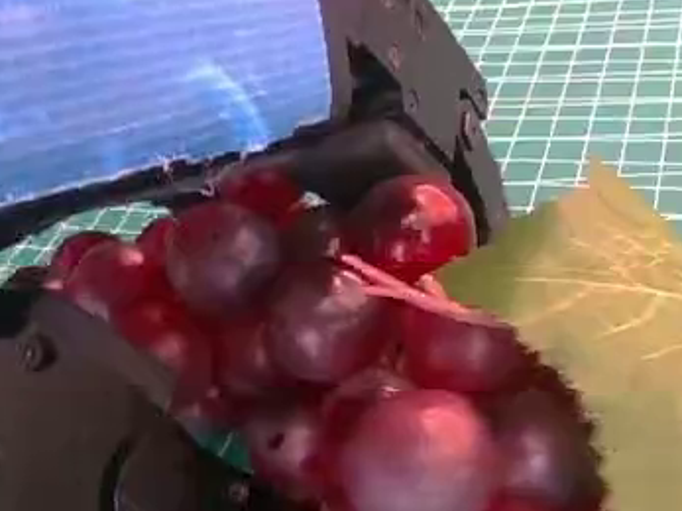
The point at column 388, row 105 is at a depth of 0.124 meters.
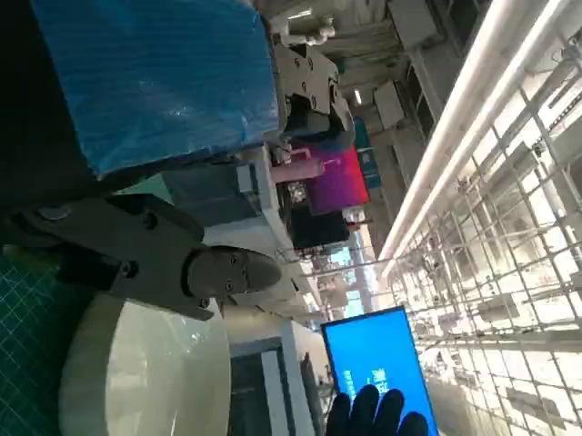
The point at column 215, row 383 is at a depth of 0.428 meters.
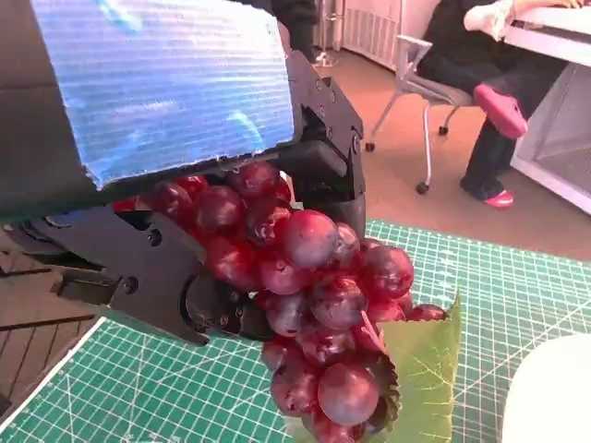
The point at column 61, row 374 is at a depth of 0.267 meters.
